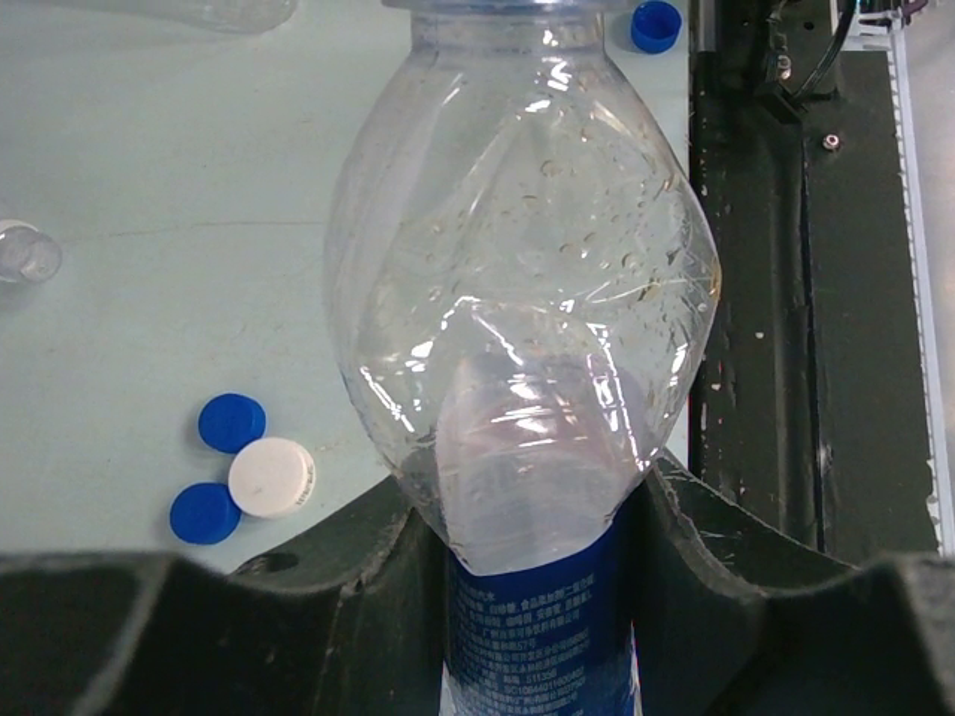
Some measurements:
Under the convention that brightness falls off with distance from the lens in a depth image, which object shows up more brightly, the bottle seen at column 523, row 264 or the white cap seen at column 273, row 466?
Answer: The bottle.
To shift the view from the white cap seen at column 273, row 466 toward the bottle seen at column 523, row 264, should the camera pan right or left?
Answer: Right.
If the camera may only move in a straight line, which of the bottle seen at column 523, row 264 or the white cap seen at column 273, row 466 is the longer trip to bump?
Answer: The white cap.
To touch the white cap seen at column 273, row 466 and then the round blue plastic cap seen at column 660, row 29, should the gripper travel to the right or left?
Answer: Right.
